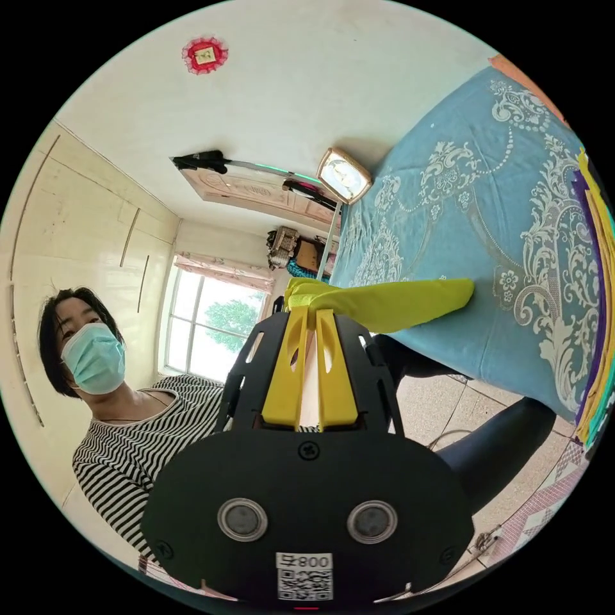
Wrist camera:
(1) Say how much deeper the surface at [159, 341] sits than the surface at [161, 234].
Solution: The gap is 84 centimeters.
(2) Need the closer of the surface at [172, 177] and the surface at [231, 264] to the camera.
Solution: That's the surface at [172, 177].
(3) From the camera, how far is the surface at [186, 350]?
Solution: 421 centimeters, roughly.
